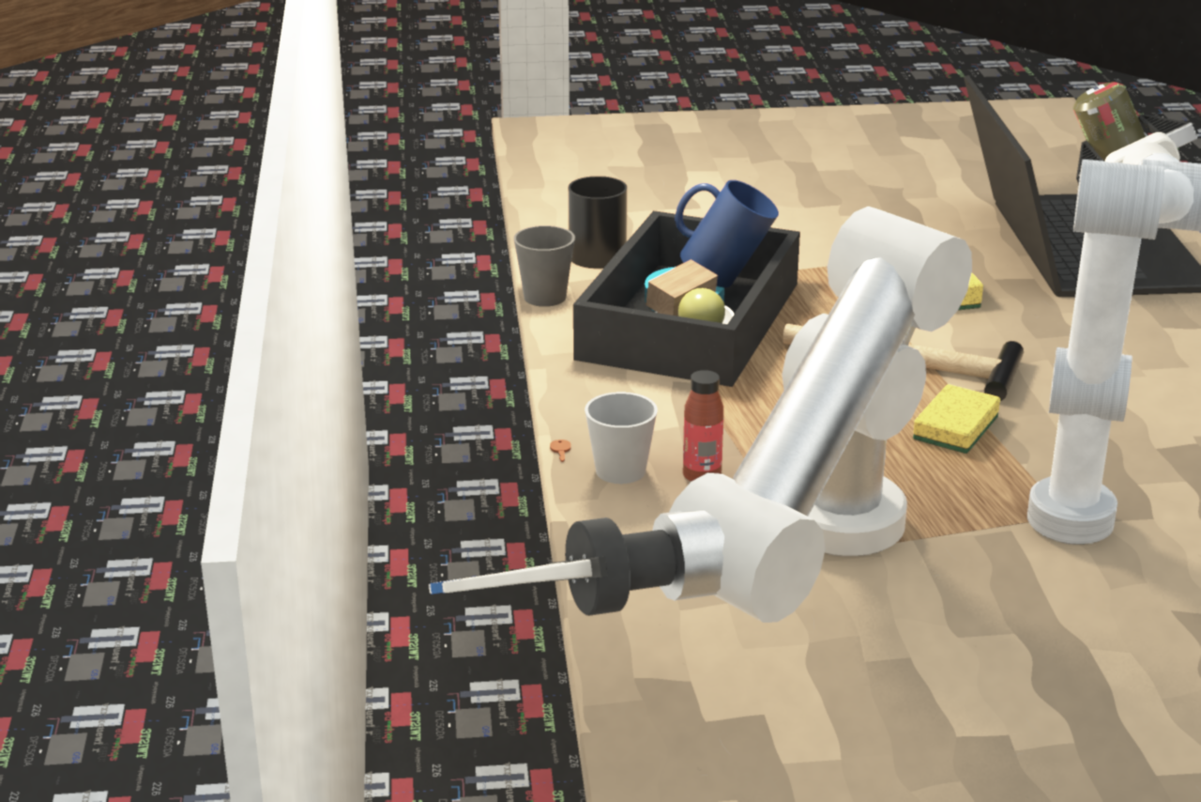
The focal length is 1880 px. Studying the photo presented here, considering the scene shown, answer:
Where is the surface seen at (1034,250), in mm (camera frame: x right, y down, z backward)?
(572, -198, -2475)

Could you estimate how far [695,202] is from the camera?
8.845ft

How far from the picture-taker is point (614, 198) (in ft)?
8.059

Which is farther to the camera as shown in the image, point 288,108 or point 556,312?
point 556,312

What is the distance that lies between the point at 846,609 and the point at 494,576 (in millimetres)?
449

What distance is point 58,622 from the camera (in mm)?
2899

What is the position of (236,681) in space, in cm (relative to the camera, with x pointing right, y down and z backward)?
(-22.1, 17.0, -114.2)

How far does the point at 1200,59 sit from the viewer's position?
16.282ft

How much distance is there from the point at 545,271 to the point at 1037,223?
627mm

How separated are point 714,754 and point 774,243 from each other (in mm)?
956

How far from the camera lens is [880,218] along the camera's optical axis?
1.844m

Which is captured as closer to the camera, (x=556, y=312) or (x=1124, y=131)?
(x=1124, y=131)

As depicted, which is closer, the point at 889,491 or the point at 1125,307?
the point at 1125,307

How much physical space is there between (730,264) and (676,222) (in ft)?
0.296

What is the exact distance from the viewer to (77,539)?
3.103 metres

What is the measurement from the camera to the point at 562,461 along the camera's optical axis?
6.754ft

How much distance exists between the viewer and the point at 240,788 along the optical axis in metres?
1.182
